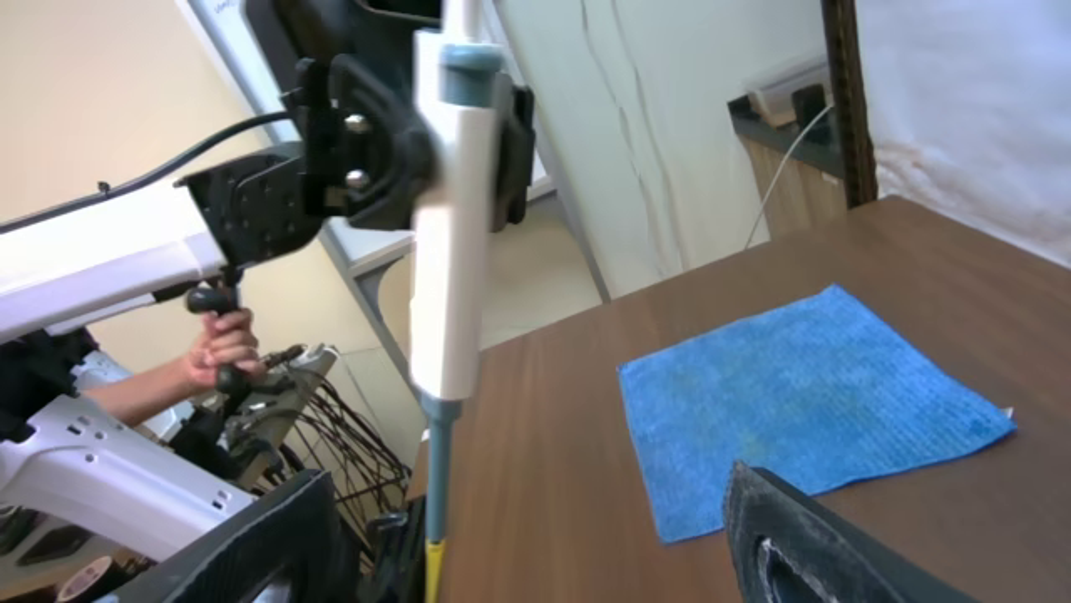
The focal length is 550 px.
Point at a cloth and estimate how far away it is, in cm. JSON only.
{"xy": [797, 392], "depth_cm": 58.2}
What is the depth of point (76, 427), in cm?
36.4
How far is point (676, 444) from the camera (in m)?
0.592
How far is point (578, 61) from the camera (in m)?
1.479
